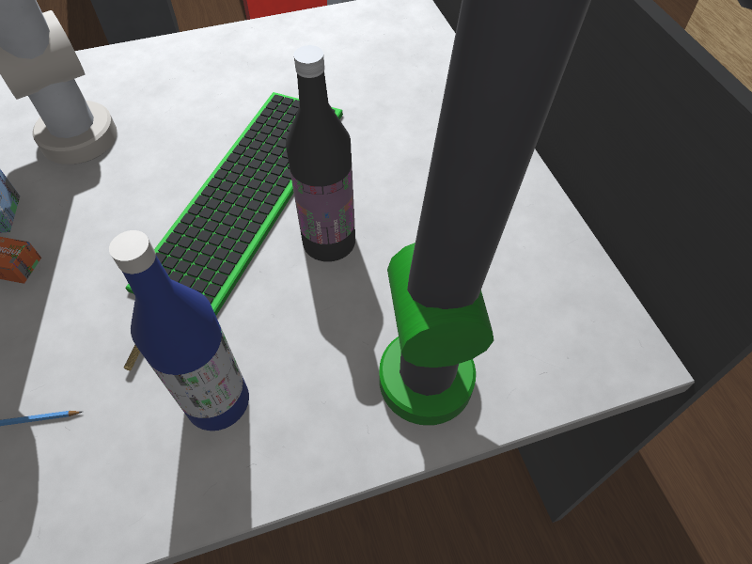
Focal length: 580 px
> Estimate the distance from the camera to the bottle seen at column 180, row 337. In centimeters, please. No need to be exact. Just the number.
52
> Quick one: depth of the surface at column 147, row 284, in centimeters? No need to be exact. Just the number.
47
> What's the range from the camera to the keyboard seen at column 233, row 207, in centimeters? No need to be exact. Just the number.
85
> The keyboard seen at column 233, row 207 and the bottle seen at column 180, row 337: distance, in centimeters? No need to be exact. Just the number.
37
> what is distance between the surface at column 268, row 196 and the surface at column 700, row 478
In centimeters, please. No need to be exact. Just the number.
119
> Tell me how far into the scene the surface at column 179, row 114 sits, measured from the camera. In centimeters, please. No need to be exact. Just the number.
99
